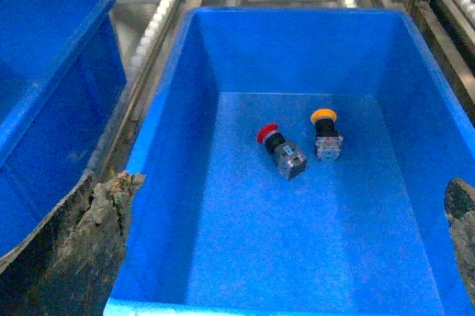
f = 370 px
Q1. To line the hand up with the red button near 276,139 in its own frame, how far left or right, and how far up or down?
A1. 0.7 inches to the right, then 9.7 inches down.

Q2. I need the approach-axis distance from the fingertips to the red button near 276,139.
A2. Roughly 14.5 inches.

